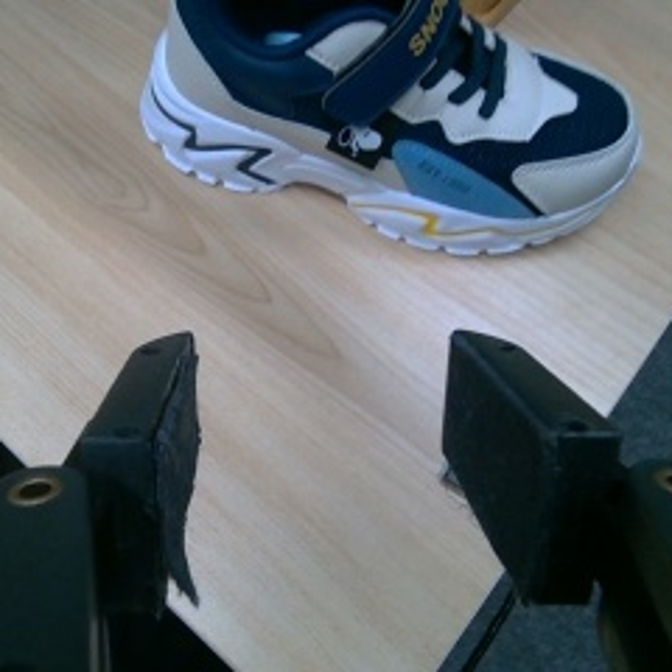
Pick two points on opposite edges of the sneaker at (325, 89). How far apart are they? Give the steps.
Actual size ≈ 20.5 cm
Edges: (162, 39), (625, 181)
Size in the image = sqrt((625 - 162)^2 + (181 - 39)^2) = 484 px
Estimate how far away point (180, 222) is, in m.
0.28
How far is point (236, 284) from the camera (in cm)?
27.2
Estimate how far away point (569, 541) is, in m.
0.07
